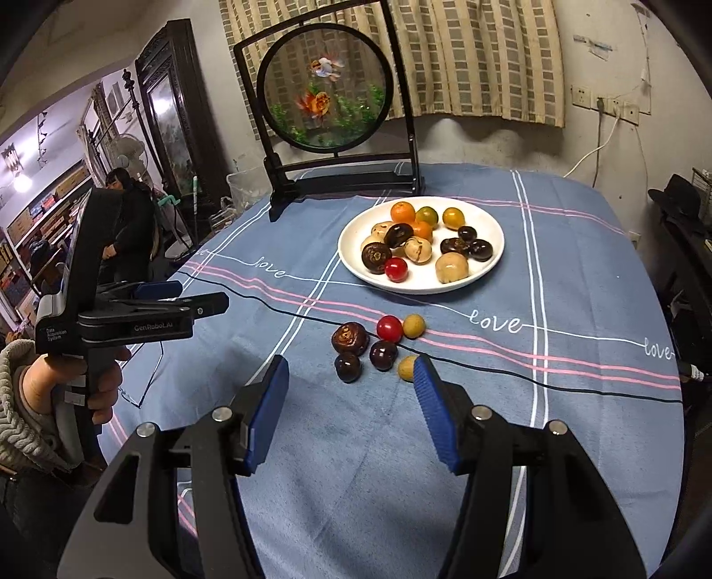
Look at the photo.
camera to the round goldfish screen at (325,89) distance pls
Answer in cm. Reply in plain English. Its depth is about 44 centimetres.
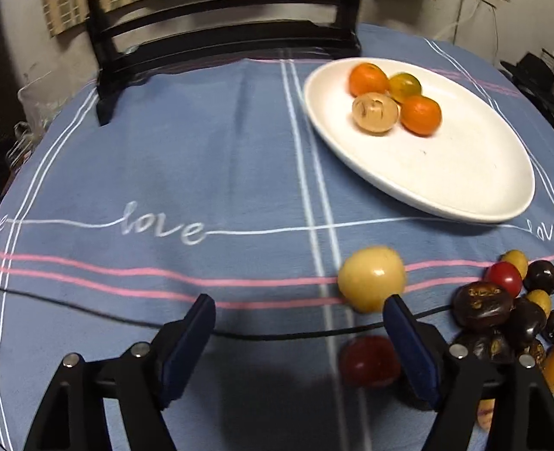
camera to the red fruit at (369,361) distance pls
Answer in cm. Reply in plain English. Its depth is about 11 centimetres.
